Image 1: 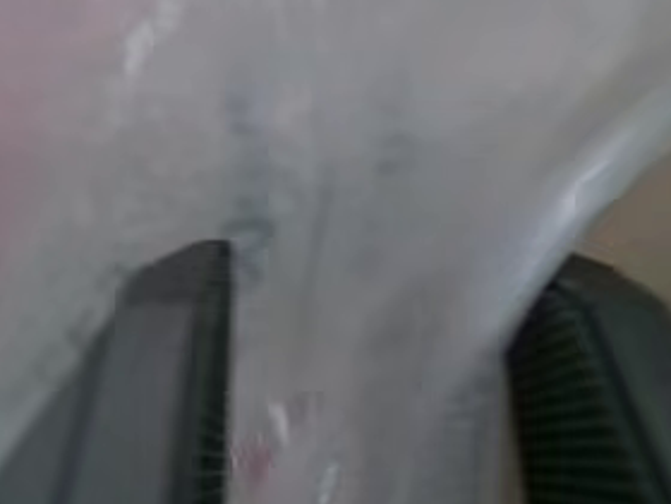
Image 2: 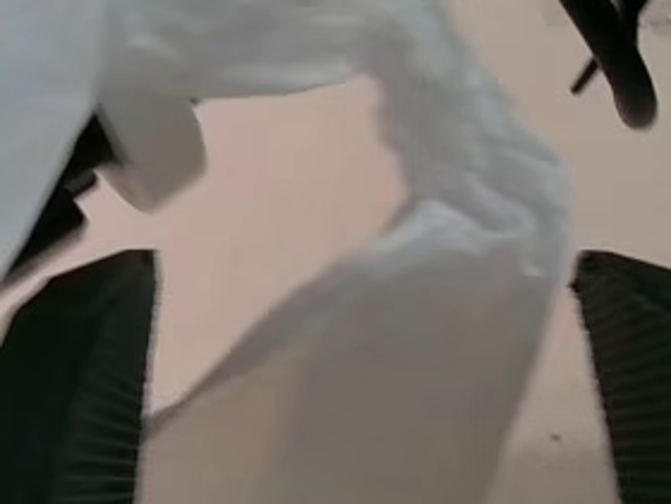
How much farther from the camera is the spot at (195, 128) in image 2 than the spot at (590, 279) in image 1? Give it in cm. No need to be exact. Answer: 3
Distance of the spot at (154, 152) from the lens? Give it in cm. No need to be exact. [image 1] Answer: 12
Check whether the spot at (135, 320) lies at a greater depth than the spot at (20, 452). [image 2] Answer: yep
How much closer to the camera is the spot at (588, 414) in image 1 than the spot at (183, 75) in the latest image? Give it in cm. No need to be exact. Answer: 3
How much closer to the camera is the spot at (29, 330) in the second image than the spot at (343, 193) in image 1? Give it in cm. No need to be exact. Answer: 3
